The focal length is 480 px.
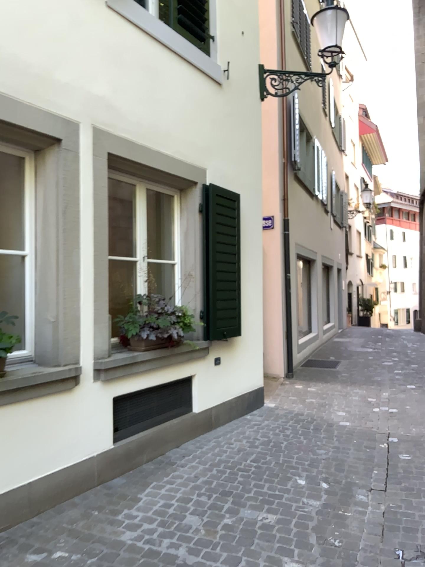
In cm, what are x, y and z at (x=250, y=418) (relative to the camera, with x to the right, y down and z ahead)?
(38, 143, 497)

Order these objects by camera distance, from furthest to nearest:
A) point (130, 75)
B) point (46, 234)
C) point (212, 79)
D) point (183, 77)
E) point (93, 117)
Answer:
point (212, 79) → point (183, 77) → point (130, 75) → point (93, 117) → point (46, 234)

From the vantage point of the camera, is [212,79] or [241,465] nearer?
[241,465]

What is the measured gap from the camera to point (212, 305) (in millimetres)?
4594

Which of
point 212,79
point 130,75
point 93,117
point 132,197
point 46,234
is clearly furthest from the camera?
point 212,79

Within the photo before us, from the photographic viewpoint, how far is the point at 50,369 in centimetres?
313

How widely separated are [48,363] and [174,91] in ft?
8.62

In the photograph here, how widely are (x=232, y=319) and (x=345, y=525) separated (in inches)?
91.1

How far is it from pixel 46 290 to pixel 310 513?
2.26 meters

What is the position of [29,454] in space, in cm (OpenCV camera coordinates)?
(-114, 106, 293)

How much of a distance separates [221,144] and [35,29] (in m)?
2.33

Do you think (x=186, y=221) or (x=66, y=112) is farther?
(x=186, y=221)

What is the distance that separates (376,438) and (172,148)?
3.28 metres

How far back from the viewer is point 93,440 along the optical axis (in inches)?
134

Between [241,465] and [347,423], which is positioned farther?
[347,423]

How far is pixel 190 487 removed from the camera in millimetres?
3389

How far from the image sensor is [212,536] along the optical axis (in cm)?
276

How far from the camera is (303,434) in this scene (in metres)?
4.56

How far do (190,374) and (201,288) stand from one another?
82cm

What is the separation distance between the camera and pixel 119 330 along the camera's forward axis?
151 inches

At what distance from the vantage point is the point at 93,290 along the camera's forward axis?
3.47 metres

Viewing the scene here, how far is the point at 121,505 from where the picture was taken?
309 centimetres

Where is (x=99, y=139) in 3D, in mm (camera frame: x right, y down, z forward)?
(-837, -1046, 3504)
